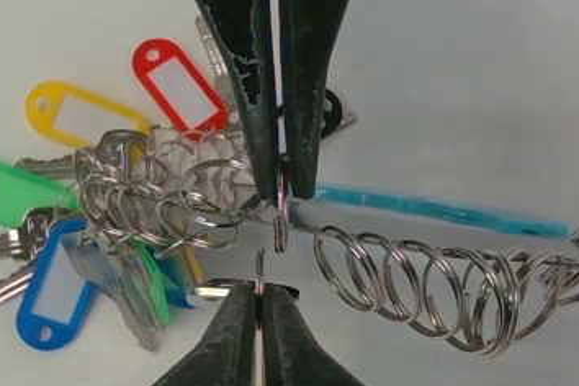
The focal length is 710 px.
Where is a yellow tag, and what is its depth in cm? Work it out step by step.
Location: (69, 113)
Opposite edges: (75, 146), (95, 93)
Size in pixels = √((95 − 75)² + (146 − 93)²) = 57 px
Physical size ≈ 2.3 cm
Distance from the camera = focal length × physical size / size in pixels = 710 × 2.3 / 57 = 28.6 cm
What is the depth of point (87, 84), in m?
0.280
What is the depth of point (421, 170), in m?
0.310
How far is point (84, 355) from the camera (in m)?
0.257
